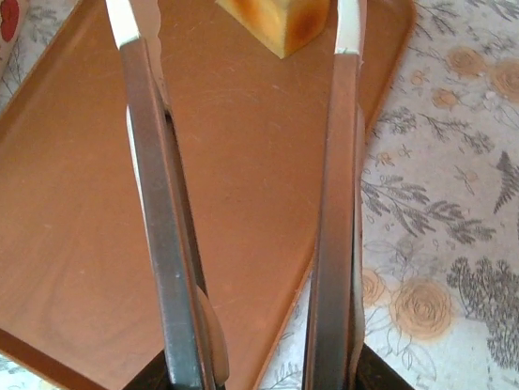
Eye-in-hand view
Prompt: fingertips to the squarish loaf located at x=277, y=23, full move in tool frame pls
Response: Right by 0.5 inches, then up by 3.4 inches, then forward by 9.1 inches

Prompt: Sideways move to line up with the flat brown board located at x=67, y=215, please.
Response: Left by 5.6 inches

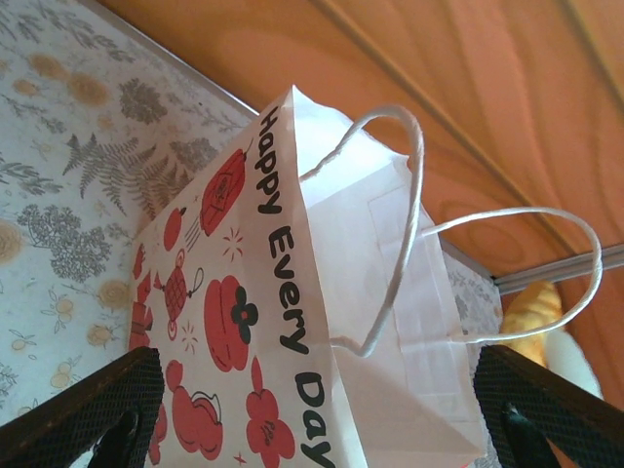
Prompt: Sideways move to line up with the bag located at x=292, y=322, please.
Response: Left by 0.5 inches

